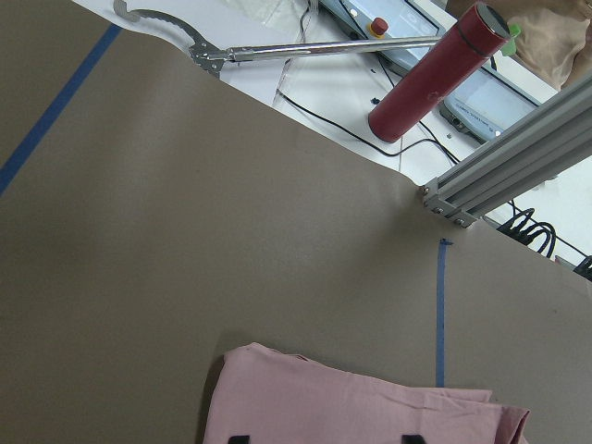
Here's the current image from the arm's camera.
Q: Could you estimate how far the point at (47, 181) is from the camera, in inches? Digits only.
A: 12.4
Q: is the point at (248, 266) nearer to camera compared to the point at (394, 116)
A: yes
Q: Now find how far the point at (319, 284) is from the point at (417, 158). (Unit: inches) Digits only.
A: 16.0
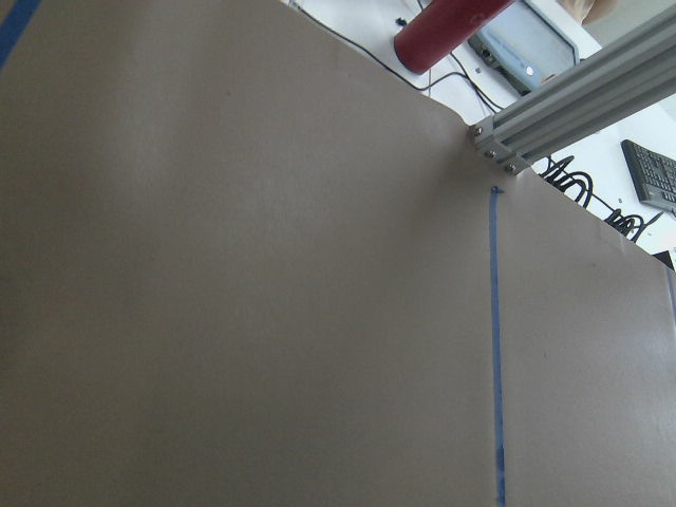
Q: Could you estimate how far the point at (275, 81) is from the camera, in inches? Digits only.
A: 14.3
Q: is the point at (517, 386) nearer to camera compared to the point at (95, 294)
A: no
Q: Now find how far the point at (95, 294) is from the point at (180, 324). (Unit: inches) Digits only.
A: 1.8
